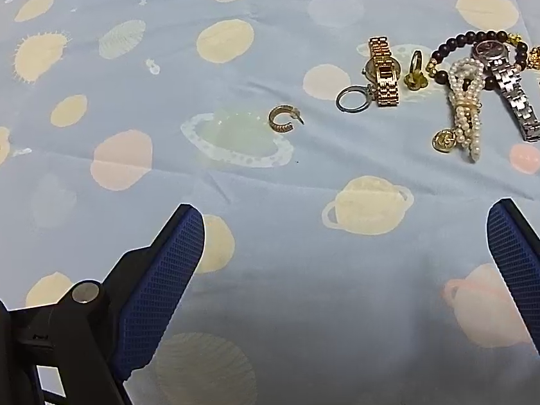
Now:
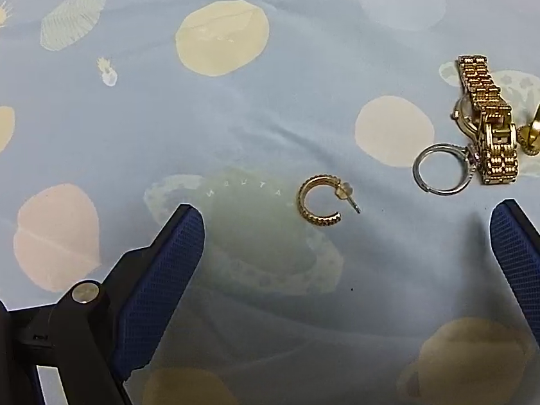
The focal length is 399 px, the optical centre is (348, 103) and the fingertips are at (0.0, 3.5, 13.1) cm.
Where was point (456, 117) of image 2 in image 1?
[365, 72]
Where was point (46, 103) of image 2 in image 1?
[110, 89]
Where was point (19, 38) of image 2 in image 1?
[81, 53]
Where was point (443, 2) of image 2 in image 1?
[362, 8]
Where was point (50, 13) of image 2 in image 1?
[104, 35]
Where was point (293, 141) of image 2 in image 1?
[266, 91]
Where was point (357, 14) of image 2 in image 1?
[307, 20]
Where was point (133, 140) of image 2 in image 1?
[172, 101]
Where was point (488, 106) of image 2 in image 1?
[381, 62]
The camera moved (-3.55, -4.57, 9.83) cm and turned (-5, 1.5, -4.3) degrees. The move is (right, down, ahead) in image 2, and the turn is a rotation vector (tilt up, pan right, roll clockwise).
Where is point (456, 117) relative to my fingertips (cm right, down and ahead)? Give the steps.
Match in image 1: (365, 72)
Lens distortion: small
Without the rotation = (365, 72) rotated by (5, -1.5, 4.3) degrees = (358, 38)
Parallax in x = 358 - 456 = -98 px
Pixels from centre = 358 - 348 = 10 px
Depth = (focal length * move right - pixels from centre * move ahead) / parallax = (399 * (-3.55) - 10 * 9.83) / (-98) = (-1416.45 - 98.3) / (-98) = -1514.75 / (-98) = 15.5 cm
Right of the camera = (x - centre x) * depth / focal length = (456 - 348) * 15.5 / 399 = 4.2 cm
Down from the camera = (y - centre y) * depth / focal length = (117 - 103) * 15.5 / 399 = 0.5 cm
From the fingertips = (right, down, depth) - fingertips = (4.2, 0.5, 15.5) - (0.0, 3.5, 13.1) = (4.2, -3.0, 2.4) cm
Is that point where the fingertips would close? no
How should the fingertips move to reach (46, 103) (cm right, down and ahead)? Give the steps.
Match in image 1: (110, 89)
Lens distortion: too large to triangulate
Depth ~ 15.0 cm
Right of the camera ~ -14.4 cm
Down from the camera ~ 0.0 cm
From the fingertips = (right, down, depth) - fingertips = (-14.4, 0.0, 15.0) - (0.0, 3.5, 13.1) = (-14.4, -3.5, 1.9) cm
Is that point where the fingertips would close? no
